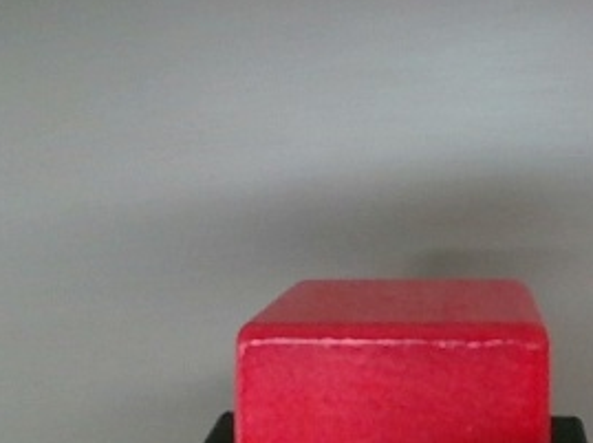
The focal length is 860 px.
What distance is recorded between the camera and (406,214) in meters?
0.281

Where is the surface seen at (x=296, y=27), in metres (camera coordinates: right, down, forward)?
(0.000, -0.064, 0.282)

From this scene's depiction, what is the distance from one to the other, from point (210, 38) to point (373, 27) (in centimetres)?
5.4

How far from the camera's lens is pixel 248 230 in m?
0.290

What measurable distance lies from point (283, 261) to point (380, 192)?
0.128 feet

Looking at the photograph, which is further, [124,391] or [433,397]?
[124,391]

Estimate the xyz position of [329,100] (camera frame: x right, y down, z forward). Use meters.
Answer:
(0.011, -0.040, 0.282)

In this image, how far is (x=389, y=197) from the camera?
0.922 feet

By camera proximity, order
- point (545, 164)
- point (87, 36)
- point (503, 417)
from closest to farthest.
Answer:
1. point (503, 417)
2. point (545, 164)
3. point (87, 36)

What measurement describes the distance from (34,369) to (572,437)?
0.208m

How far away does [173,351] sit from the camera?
0.978 ft

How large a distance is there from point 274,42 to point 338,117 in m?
0.033

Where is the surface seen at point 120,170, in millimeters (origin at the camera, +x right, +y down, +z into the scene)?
(-57, -17, 296)

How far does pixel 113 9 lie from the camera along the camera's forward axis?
292 millimetres

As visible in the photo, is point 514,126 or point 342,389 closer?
point 342,389

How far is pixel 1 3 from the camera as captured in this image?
0.978 feet

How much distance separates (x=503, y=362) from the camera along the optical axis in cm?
13.5

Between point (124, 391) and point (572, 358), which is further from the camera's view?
point (124, 391)

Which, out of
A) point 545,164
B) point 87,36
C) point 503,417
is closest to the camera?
point 503,417

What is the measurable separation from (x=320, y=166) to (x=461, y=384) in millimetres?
154

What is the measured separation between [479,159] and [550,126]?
2.6 cm

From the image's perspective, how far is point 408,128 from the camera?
27.8cm

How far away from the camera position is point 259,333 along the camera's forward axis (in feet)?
0.472
